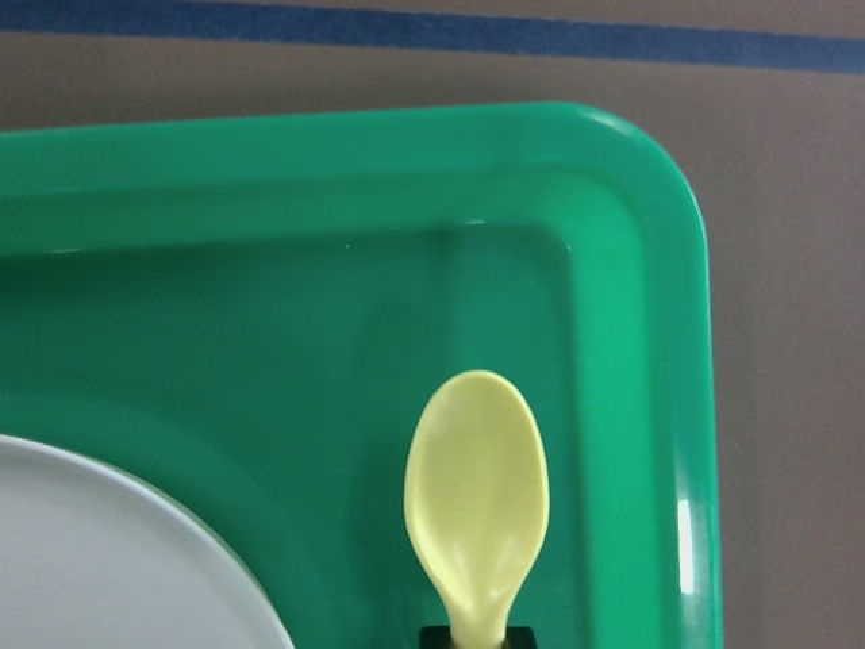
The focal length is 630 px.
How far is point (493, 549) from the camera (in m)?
0.144
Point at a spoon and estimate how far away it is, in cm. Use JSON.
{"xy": [476, 472], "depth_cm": 15.0}
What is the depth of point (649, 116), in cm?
17.5
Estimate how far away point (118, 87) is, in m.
0.165
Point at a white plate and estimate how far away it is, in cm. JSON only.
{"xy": [106, 567], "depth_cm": 16.5}
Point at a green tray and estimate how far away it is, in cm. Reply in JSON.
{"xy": [241, 300], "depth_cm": 16.9}
